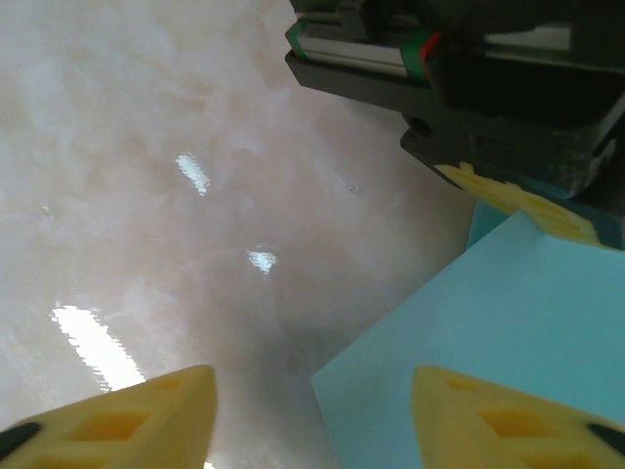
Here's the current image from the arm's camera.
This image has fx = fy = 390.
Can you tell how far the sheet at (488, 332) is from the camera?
13.4 cm
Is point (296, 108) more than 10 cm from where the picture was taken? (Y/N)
Y
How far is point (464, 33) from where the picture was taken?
6.2 cm
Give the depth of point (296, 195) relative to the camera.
13.9 cm
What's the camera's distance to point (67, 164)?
13.4 cm
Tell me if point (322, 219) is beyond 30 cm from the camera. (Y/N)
N
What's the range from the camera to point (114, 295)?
13.0 cm
